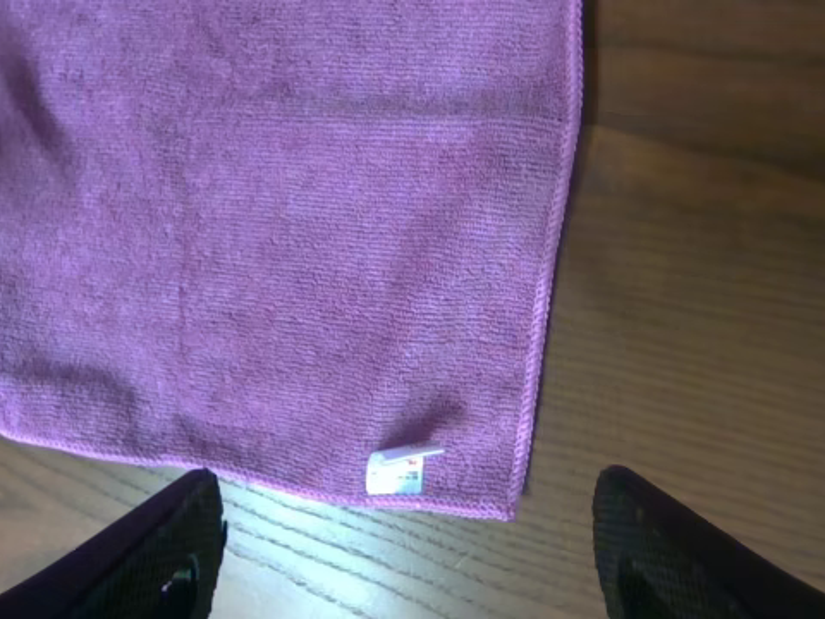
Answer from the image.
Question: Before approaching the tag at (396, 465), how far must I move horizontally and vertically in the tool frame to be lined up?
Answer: left 0.1 inches / down 2.5 inches

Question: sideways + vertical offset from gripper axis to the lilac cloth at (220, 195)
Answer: left 2.7 inches / up 0.9 inches

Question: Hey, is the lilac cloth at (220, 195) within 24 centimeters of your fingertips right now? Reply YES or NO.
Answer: YES

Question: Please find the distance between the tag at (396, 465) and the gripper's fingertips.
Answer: 4.2 inches

